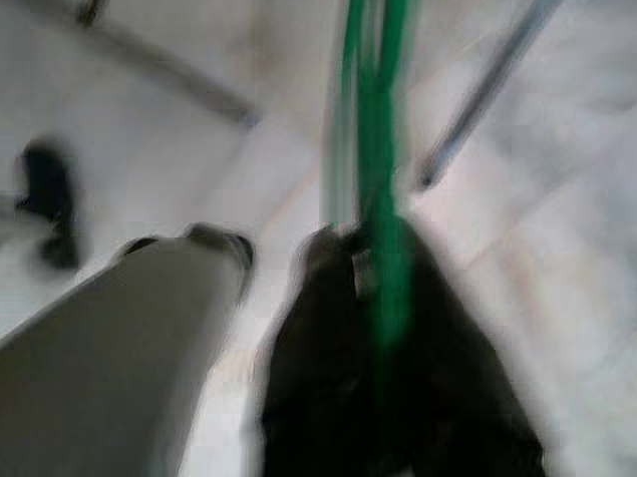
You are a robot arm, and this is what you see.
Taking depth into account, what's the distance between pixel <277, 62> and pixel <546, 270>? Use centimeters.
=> approx 54.1 centimeters
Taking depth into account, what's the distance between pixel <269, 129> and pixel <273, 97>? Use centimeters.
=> approx 4.8 centimeters
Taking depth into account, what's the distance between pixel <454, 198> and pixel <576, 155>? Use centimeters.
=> approx 22.0 centimeters
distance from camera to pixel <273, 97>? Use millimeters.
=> The camera is 598 millimeters from pixel <273, 97>.
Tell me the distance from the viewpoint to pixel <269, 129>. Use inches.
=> The camera is 23.7 inches from pixel <269, 129>.
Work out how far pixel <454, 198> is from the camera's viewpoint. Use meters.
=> Its depth is about 0.636 meters.
